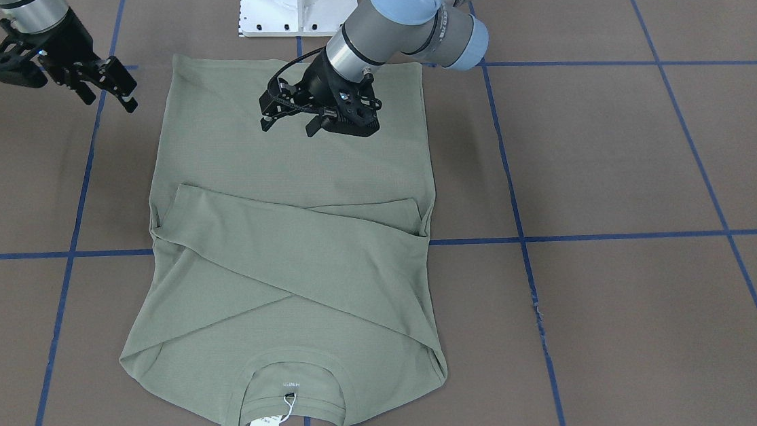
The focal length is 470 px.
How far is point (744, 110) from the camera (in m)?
1.010
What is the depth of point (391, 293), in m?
0.804
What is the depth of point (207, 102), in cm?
94.9
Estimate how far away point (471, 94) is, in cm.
99.1
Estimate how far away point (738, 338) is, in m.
0.804
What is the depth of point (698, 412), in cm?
75.1
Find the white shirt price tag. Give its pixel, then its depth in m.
(269, 420), 0.714 m
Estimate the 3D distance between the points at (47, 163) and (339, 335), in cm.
62.9
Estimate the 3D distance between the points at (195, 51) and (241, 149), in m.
0.267
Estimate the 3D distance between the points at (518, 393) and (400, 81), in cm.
62.1
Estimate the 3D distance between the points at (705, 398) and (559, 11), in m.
0.835
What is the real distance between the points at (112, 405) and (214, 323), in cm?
18.9
